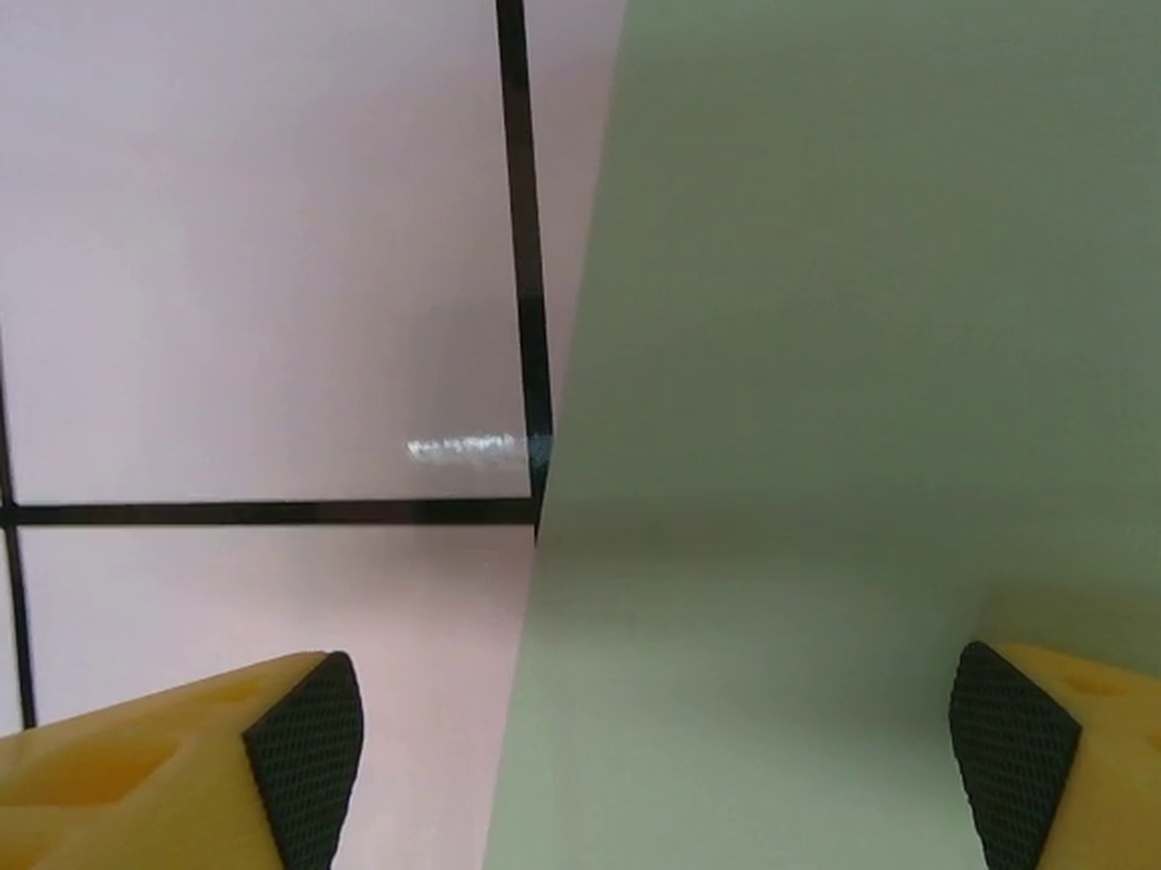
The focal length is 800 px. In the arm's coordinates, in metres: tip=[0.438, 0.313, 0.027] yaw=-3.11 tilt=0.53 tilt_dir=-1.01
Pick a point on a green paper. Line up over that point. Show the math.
Green paper: at (926, 372)
Spot straight below the gripper: (678, 658)
Gap right in the image ≈ 0.031 m
Gap up in the image ≈ 0.037 m
Image right, in the arm's axes = (cos(yaw), sin(yaw)) = (cos(-3.11), sin(-3.11)) = (-1.000, -0.032)
Image up, in the arm's axes = (-sin(yaw), cos(yaw)) = (0.032, -1.000)
Move = gap right * image right + gap up * image up = 0.031 * (-1.000, -0.032) + 0.037 * (0.032, -1.000) = (-0.030, -0.038) m
New position = tip + move = (0.438, 0.313) + (-0.030, -0.038) = (0.408, 0.275) m
Distance to move = sqrt((-0.030)^2 + (-0.038)^2) = 0.048 m
Lined up before moving (within 0.02 m)? 0.048 >= 0.02, so no
